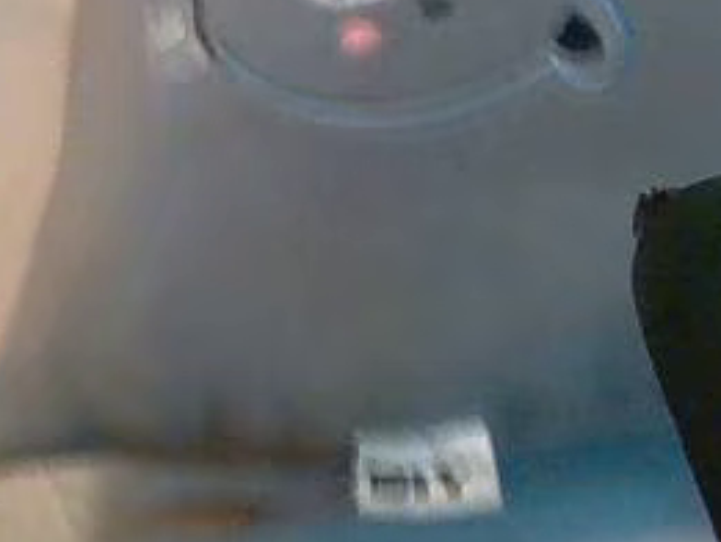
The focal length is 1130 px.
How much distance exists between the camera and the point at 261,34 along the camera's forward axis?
0.727 ft

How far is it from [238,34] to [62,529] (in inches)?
6.56

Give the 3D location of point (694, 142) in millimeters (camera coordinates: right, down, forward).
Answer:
(61, -24, 219)

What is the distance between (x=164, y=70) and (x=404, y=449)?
90 millimetres

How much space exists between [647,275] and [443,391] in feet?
0.40

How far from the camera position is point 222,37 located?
0.22m

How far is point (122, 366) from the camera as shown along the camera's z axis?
218mm

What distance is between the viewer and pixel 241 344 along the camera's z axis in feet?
0.71

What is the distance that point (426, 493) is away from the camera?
0.24m

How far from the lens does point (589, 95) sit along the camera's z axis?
21.7cm

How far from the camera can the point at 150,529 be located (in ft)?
1.04

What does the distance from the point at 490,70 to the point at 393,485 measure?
3.33 inches

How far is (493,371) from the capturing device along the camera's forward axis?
8.83 inches

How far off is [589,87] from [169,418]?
0.10 m

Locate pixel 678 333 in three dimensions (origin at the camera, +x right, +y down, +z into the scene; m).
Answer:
(0.026, 0.005, 0.100)

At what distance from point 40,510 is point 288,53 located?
171 mm

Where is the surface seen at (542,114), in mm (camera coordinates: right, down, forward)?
(34, -29, 216)

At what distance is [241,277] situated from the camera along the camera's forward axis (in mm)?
216
